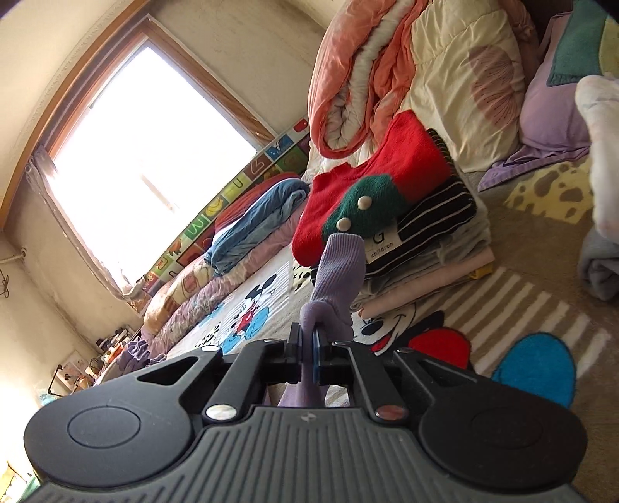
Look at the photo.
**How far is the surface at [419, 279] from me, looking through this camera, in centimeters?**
About 27.6 cm

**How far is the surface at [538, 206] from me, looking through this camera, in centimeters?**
About 23.2 cm

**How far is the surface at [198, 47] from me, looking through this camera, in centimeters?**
About 136.1 cm

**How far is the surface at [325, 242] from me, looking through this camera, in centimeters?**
About 27.9 cm

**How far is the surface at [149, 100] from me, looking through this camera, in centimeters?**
About 152.7 cm

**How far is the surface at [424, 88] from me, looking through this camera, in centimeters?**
About 45.0 cm

